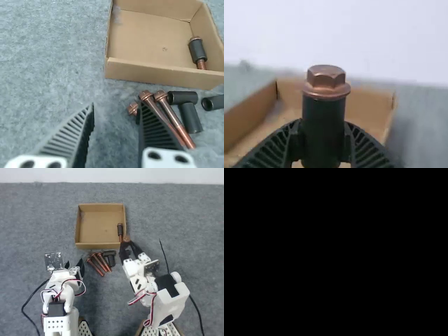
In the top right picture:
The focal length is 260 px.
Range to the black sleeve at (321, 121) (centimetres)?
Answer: The black sleeve at (321, 121) sits about 10.0cm away.
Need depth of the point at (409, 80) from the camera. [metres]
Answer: The depth is 0.415m.
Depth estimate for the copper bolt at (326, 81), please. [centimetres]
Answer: Roughly 10.0cm from the viewpoint.
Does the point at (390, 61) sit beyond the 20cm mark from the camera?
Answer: Yes.
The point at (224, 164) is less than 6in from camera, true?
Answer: No.
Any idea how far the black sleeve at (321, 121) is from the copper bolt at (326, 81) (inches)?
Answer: About 0.6in.
